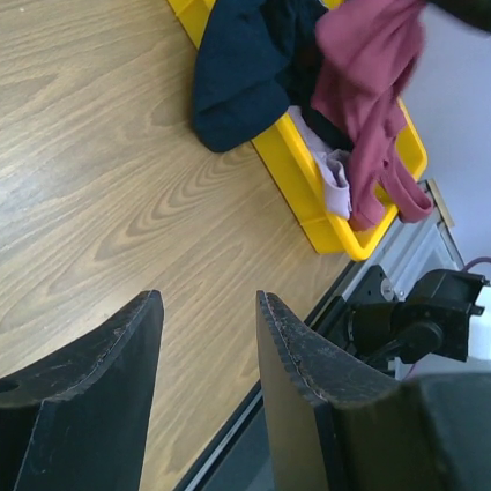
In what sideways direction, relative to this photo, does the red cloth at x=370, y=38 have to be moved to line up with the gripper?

left

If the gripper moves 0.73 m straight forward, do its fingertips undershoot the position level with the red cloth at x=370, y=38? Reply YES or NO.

NO

